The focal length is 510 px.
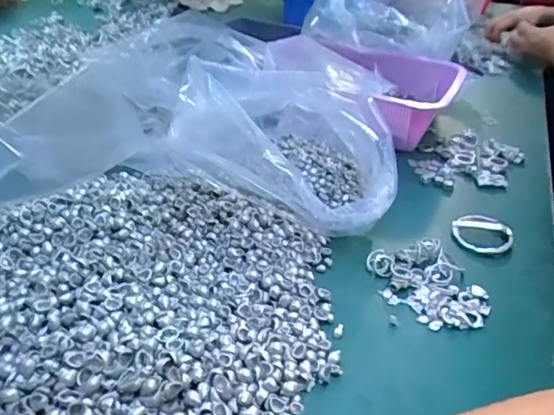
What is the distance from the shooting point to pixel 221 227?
49.4 cm

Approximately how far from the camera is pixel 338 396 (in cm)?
36.3

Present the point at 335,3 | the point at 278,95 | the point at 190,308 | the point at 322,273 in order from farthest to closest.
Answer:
the point at 335,3 > the point at 278,95 > the point at 322,273 > the point at 190,308

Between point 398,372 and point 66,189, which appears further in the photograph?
point 66,189

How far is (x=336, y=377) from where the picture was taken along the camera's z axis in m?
0.371

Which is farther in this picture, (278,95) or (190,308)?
(278,95)

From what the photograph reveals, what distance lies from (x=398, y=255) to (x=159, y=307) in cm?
22.4

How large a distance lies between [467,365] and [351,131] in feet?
0.900

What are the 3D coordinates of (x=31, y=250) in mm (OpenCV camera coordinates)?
(-204, 36, 425)

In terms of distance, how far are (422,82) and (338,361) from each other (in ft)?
1.501

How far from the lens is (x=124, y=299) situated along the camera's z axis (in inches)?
15.11

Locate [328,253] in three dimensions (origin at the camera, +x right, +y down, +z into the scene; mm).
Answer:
(49, 44, 489)

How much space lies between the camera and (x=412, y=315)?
43.0 cm

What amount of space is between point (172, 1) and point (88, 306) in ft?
3.625

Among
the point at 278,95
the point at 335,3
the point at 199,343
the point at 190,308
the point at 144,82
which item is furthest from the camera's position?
the point at 335,3

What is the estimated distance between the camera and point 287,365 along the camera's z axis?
14.47 inches

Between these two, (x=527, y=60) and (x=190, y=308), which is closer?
(x=190, y=308)

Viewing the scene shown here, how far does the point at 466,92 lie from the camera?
0.732 metres

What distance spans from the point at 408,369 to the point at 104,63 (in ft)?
1.601

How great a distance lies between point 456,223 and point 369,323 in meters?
0.167

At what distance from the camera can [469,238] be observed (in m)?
0.509

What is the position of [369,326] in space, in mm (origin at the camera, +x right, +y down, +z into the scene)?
(75, 97, 418)

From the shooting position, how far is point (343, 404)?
0.359m
